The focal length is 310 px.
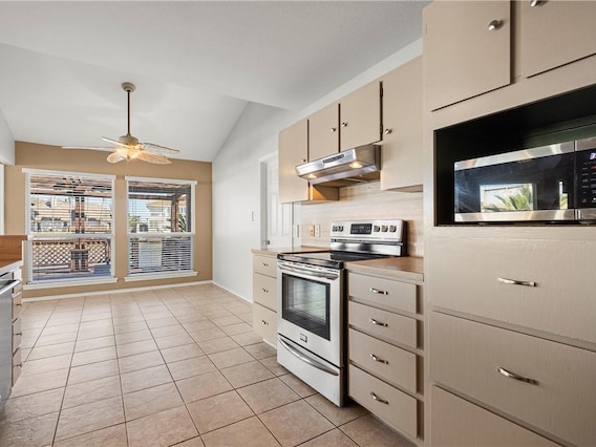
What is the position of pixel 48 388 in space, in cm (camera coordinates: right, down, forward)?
(-184, 122, 217)

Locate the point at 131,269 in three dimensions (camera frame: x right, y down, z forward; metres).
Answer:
(-3.07, 0.84, 5.52)

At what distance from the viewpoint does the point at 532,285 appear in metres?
1.14

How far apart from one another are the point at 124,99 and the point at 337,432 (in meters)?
4.55

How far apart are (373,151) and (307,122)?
90cm

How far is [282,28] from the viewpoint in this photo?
7.07 ft

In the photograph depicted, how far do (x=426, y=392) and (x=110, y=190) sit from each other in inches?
225

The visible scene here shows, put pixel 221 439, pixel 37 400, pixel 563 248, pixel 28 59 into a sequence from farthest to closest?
pixel 28 59, pixel 37 400, pixel 221 439, pixel 563 248

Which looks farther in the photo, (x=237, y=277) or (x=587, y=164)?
(x=237, y=277)

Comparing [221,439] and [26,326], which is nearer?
[221,439]

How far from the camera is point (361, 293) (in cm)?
187

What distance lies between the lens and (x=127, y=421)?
71.8 inches

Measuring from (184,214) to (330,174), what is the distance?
4.43 meters

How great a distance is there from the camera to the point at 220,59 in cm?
252

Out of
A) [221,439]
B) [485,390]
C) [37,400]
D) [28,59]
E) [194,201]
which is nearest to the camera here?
[485,390]

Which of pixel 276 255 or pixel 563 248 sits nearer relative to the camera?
pixel 563 248

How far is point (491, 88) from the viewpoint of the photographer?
4.19ft

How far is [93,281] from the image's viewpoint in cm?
517

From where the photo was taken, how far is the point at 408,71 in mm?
1953

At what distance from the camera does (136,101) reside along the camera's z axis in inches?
165

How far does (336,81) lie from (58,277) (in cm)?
531

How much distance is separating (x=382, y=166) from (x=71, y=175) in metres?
5.30

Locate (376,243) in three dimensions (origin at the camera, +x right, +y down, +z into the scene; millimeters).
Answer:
(619, 164, 2495)
